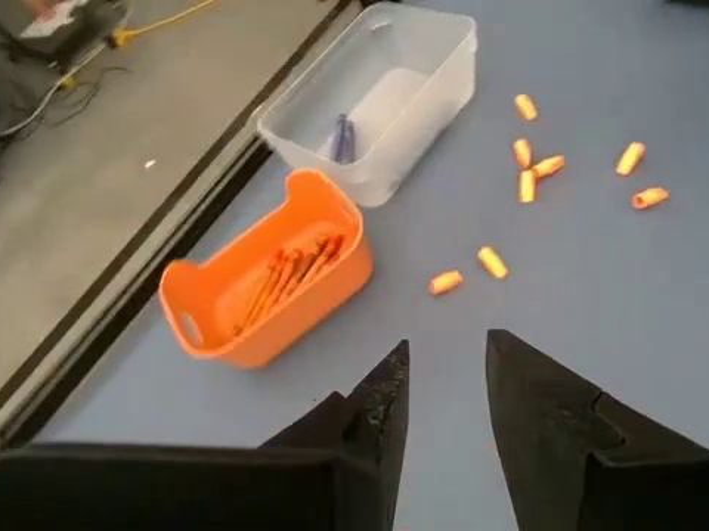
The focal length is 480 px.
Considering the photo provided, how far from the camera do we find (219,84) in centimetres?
224.0

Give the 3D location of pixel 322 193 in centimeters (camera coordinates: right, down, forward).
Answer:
(-2.5, -5.9, 39.7)

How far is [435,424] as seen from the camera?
313 mm

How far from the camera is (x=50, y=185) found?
2263 mm

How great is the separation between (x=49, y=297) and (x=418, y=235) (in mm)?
1889

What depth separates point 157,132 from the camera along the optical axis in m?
2.210

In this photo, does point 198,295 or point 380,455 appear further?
point 198,295

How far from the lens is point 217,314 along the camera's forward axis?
41.7cm

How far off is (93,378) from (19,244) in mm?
2045

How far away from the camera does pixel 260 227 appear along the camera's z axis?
411 mm

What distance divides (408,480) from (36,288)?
6.703ft

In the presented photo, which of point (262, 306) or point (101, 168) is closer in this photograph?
point (262, 306)

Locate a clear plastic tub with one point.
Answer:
(387, 95)

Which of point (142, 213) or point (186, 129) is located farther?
point (186, 129)

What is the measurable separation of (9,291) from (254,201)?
1.939 meters

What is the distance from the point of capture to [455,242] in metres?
0.379

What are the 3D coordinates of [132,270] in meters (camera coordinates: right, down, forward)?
(-0.207, 0.005, 0.465)

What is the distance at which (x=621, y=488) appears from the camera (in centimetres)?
5.1
